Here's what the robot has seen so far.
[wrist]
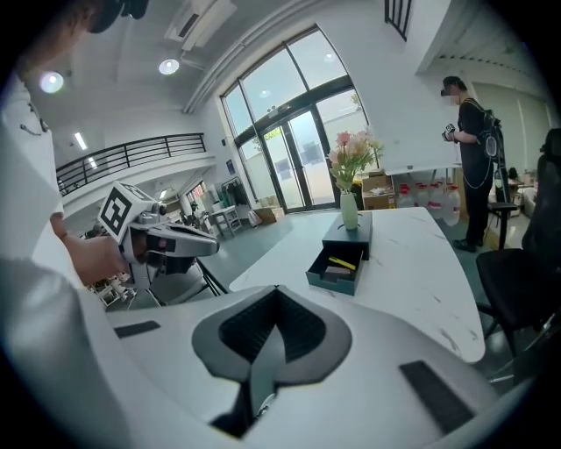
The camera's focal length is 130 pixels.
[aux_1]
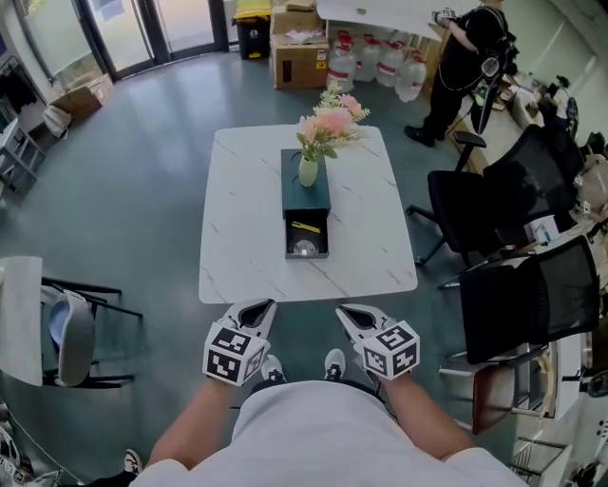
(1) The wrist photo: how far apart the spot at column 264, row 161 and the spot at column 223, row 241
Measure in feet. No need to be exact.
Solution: 8 ft.
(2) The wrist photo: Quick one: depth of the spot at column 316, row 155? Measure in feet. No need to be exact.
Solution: 9 ft.
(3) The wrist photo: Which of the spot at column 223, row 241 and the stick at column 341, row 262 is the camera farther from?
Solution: The spot at column 223, row 241.
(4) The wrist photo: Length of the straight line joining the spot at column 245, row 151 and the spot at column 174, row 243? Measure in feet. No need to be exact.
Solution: 14 ft.
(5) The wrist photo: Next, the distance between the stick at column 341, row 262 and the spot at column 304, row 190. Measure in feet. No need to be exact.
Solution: 10 ft.
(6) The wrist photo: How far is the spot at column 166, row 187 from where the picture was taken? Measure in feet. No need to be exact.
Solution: 14 ft.
